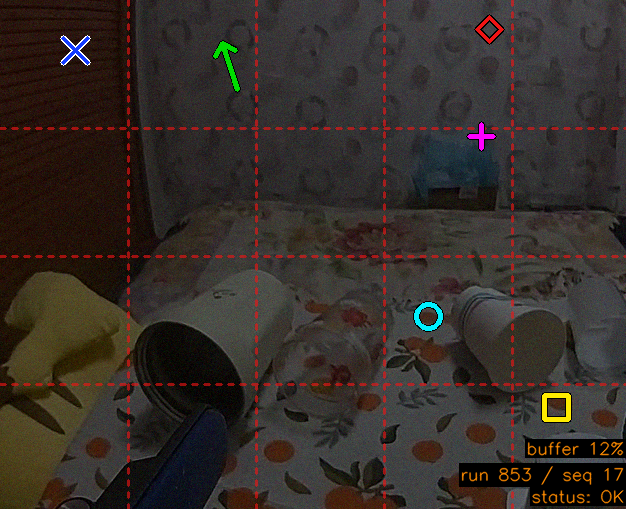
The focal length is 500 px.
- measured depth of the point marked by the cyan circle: 0.5 metres
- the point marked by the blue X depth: 1.0 metres
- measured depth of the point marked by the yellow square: 0.3 metres
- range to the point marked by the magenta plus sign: 2.1 metres
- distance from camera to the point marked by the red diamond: 1.9 metres
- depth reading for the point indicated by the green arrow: 2.1 metres
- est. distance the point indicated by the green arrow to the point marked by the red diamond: 1.2 metres
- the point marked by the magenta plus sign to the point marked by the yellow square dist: 2.0 metres
